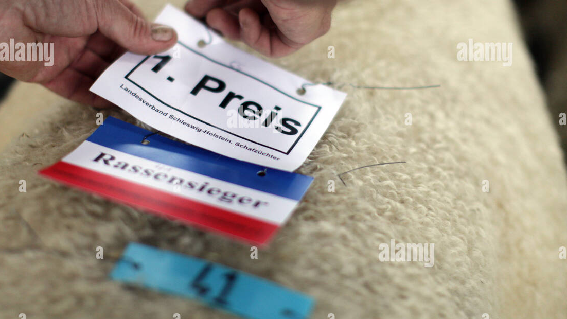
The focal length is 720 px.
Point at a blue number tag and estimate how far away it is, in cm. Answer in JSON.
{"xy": [215, 287], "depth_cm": 36.7}
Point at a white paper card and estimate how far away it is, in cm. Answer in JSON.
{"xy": [220, 97], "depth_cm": 48.0}
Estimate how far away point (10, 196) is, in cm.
41.3
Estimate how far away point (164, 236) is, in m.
0.39
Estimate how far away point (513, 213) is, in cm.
50.9
